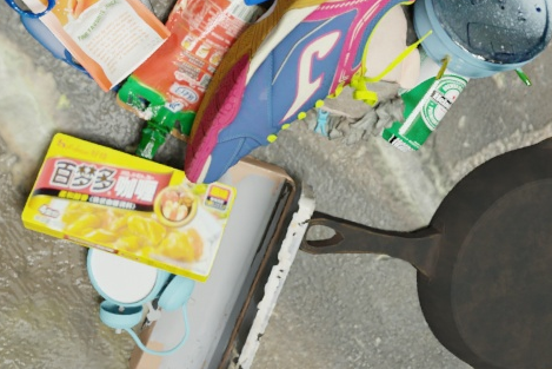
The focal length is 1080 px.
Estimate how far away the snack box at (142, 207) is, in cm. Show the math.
Endpoints: (36, 176), (223, 234)
True span: about 15.4 cm
Apparent span = sqrt((223 - 36)^2 + (234 - 176)^2) = 196 px
Distance = focal length * true span / apparent span = 1080 * 15.4 / 196 = 84.9 cm
